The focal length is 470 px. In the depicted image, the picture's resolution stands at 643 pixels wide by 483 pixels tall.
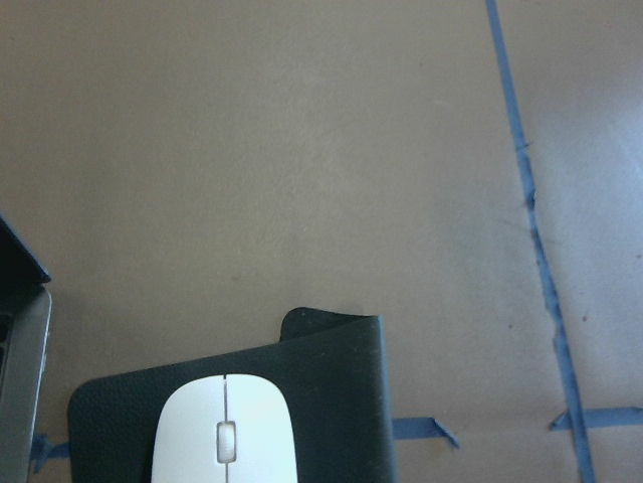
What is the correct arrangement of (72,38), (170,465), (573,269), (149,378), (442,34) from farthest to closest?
(442,34) > (573,269) > (72,38) > (149,378) > (170,465)

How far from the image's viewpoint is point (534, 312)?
0.930ft

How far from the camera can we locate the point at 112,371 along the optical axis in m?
0.211

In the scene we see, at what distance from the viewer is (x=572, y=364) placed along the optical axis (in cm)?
27.7

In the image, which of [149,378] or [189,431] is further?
[149,378]

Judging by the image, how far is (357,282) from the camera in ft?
0.854

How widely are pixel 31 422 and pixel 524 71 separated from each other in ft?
1.270

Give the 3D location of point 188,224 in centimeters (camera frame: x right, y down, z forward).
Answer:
(-7.0, -1.0, 24.7)

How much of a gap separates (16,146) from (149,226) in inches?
3.11

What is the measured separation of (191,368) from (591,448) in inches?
8.77

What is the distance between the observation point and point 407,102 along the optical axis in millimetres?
320

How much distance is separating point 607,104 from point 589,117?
2.8 cm

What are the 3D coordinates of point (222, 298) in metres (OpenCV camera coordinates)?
(-0.050, 0.027, 0.237)

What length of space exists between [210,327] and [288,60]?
181mm

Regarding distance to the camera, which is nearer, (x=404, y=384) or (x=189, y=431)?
(x=189, y=431)

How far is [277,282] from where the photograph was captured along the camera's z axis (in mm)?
248

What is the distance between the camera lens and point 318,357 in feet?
0.748

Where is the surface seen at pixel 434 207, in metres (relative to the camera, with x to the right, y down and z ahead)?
(0.071, -0.023, 0.293)

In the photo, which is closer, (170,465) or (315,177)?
(170,465)

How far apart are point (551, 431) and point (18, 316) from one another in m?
0.273

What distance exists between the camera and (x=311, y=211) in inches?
10.60

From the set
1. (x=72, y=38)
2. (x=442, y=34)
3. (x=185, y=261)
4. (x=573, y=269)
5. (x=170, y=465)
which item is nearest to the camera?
(x=170, y=465)

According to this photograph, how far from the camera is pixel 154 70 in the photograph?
0.907ft
